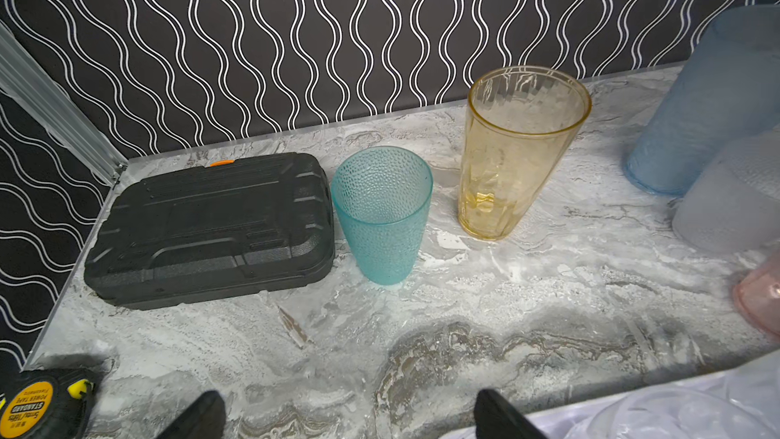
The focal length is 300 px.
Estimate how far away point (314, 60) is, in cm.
44.0
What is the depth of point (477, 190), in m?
0.270
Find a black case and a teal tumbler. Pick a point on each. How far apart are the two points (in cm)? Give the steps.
Black case: pixel (206, 233), depth ≈ 29.6 cm
Teal tumbler: pixel (382, 180), depth ≈ 26.9 cm
Difference in the image plane ≈ 17.6 cm
Depth difference = 29.6 - 26.9 = 2.7 cm
Straight-line distance = sqrt(difference in the image plane^2 + depth difference^2) = sqrt(17.6^2 + 2.7^2) = 17.8 cm
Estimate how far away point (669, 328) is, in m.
0.253
